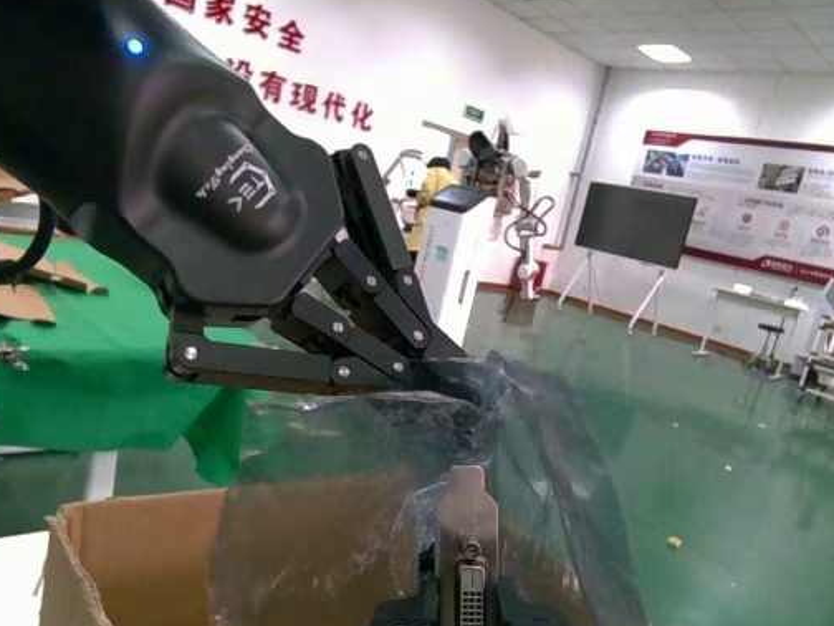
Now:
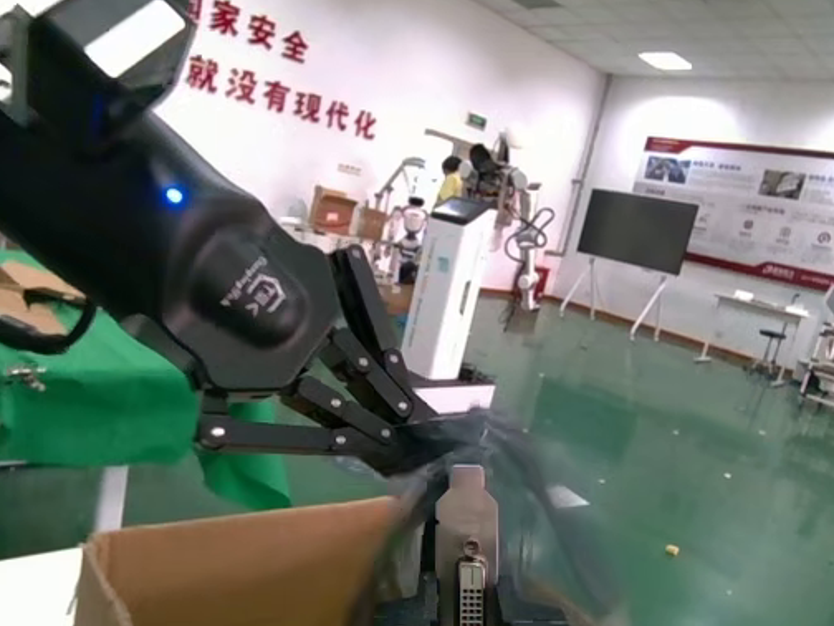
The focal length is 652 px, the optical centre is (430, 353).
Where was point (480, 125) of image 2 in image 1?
[478, 117]
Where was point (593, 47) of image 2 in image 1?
[592, 38]
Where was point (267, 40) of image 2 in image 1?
[263, 29]
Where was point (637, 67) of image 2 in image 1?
[637, 59]
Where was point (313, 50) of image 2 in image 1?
[309, 40]
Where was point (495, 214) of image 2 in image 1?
[494, 202]
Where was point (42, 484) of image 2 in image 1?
[30, 473]
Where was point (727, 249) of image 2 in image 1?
[725, 243]
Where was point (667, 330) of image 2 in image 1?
[665, 324]
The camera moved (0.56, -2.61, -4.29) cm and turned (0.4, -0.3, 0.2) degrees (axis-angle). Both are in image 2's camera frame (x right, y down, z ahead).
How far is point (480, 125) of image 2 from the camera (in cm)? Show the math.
In image 1: (478, 117)
Lens distortion: small
Corrected for the turn = (478, 117) rotated by (-0.4, 0.3, -0.2) degrees = (480, 122)
Shift in y = 122 - 125 = -3 px, too small to triangulate
Depth by eye ~ 767.6 cm
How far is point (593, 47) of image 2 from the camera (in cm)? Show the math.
In image 1: (592, 38)
Lens distortion: small
Corrected for the turn = (592, 38) rotated by (-0.4, 0.3, -0.2) degrees = (594, 43)
Shift in y = 43 - 47 = -4 px, too small to triangulate
Depth by eye ~ 743.4 cm
